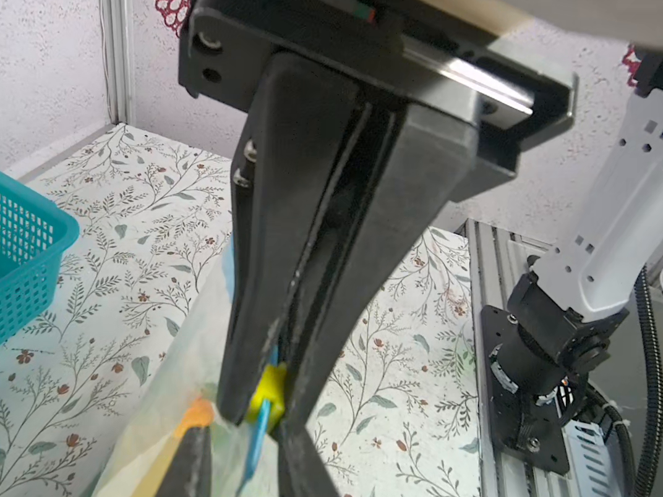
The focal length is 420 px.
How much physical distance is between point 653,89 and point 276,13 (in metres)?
0.364

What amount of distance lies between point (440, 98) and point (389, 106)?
1.1 cm

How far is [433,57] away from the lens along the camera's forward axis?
106 millimetres

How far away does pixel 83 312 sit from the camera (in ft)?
1.506

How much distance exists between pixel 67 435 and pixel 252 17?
0.422m

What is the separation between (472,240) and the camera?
778 millimetres

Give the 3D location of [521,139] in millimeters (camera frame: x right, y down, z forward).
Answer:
(51, -29, 126)

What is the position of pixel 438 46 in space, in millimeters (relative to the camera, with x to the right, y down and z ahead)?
(26, -48, 108)

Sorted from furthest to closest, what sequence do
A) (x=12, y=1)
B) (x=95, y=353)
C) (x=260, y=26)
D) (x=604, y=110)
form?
1. (x=604, y=110)
2. (x=12, y=1)
3. (x=95, y=353)
4. (x=260, y=26)

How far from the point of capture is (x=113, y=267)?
0.520 meters

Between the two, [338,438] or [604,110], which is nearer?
[338,438]

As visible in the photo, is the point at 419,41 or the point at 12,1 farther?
the point at 12,1

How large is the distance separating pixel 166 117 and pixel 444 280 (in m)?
0.625

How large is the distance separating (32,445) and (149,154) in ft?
1.707

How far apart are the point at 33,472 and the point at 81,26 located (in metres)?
0.688

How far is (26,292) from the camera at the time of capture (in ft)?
1.274

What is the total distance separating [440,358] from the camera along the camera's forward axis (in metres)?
0.565

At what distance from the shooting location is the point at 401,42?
0.329ft

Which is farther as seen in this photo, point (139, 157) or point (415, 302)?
point (139, 157)

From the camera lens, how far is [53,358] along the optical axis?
40.9 cm

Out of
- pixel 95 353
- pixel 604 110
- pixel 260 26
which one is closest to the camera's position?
pixel 260 26

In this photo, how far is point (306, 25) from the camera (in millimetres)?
91

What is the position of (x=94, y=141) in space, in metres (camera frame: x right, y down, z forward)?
(-0.459, -0.192, 0.719)
